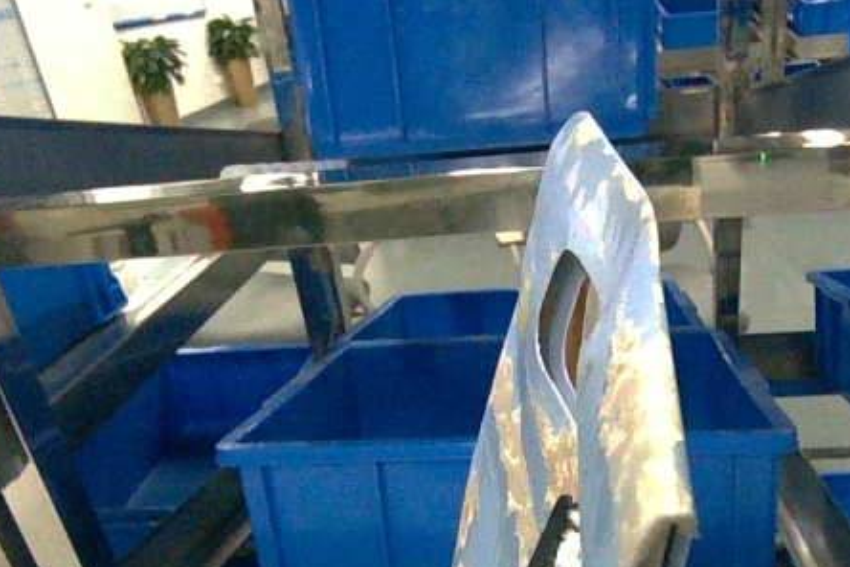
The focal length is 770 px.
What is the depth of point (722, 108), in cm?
99.5
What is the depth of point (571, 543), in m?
0.083
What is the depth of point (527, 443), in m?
0.139
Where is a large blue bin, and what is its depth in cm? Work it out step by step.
Pixel: (401, 75)
Edge pixels: (298, 61), (655, 31)
Size in pixels = sqrt((655 - 298)^2 + (61 - 31)^2) = 358 px
True size: about 32.3 cm
Distance from the camera = focal length * true size / size in pixels = 770 * 32.3 / 358 = 69.5 cm
